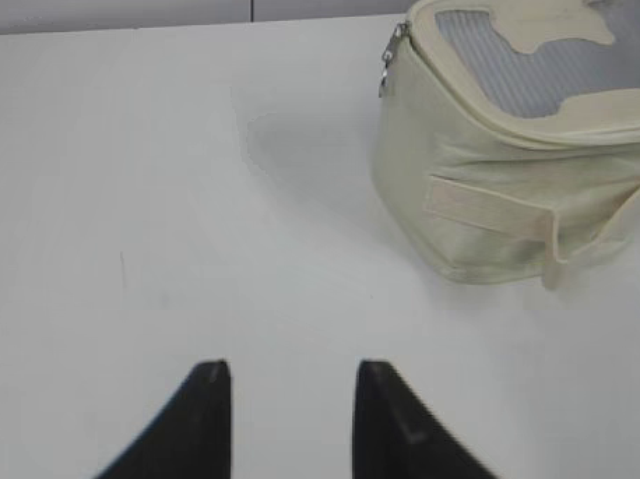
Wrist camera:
Less than 35 in between the lens and the point at (158, 243)? Yes or no?
yes
how far away is the bag at (528, 175) from the camera in this shot
16.3 in
So how far away from us is the point at (533, 249) in this picture?
18.0 in
I'd like the distance from the camera to the point at (570, 83).
16.2 in
Estimate the camera's range to the point at (106, 48).
25.8 in
